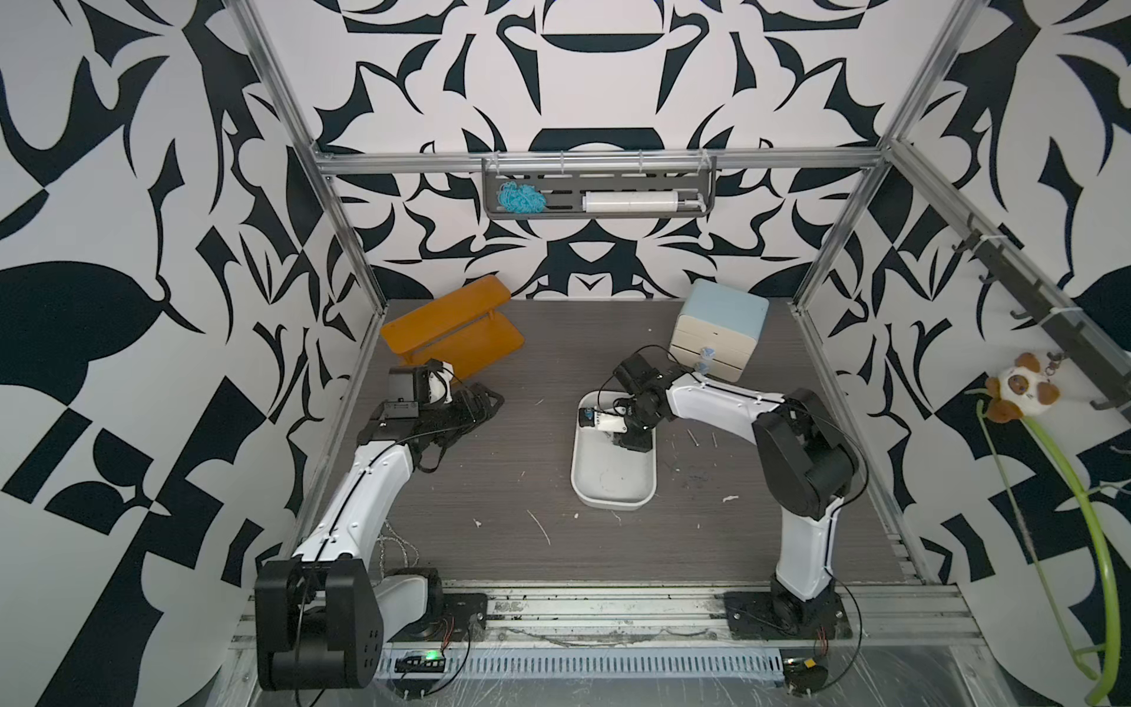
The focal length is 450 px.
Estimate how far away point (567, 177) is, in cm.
95.1
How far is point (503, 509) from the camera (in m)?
0.87
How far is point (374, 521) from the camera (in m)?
0.49
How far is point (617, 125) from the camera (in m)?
0.90
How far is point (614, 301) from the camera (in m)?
1.24
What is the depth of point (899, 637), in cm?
73.1
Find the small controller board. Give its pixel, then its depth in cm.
(433, 661), 73.3 cm
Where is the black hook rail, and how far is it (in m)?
(1080, 352), 0.552 m
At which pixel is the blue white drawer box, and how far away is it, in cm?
(717, 331), 96.8 cm
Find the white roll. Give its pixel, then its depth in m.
(594, 201), 0.916 m
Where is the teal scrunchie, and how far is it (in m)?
(522, 198), 0.919 m
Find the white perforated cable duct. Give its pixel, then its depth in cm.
(470, 666), 71.1 cm
